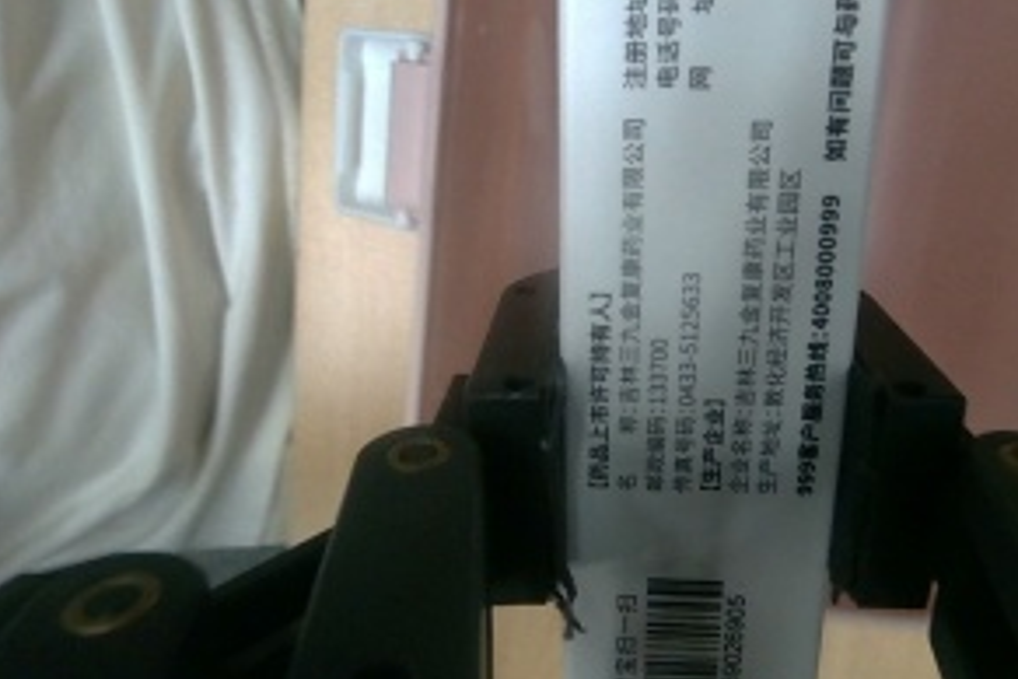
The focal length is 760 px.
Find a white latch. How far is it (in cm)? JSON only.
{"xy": [379, 68], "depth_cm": 27.5}
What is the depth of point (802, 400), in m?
0.081
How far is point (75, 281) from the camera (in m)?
0.279
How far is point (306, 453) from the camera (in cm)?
32.3
